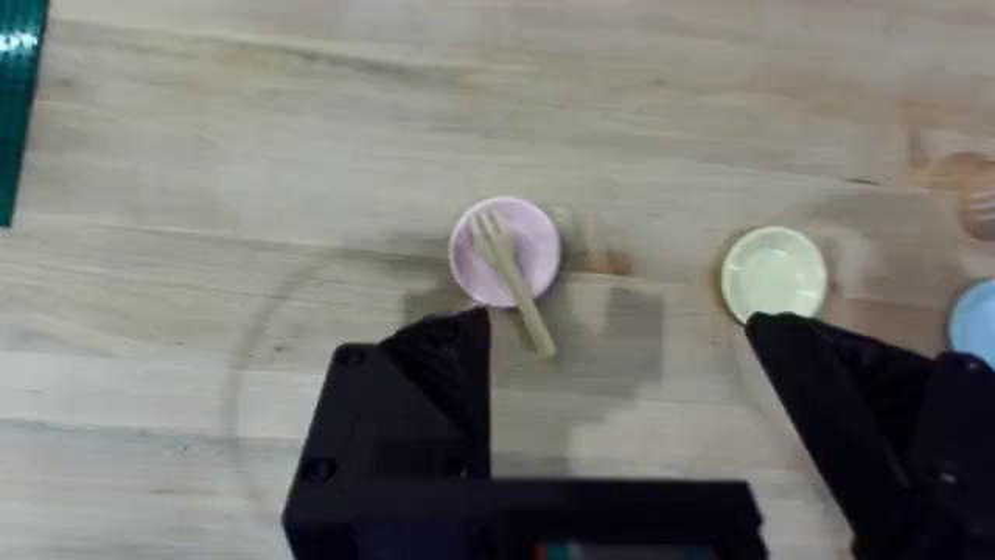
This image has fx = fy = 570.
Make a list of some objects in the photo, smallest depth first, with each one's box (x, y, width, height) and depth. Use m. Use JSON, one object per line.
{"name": "wooden fork", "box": [470, 208, 87, 150], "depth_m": 0.398}
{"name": "pink bowl", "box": [448, 196, 113, 112], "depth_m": 0.407}
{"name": "pale yellow bowl", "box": [721, 227, 106, 97], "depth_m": 0.425}
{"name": "blue bowl", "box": [948, 280, 47, 89], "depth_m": 0.438}

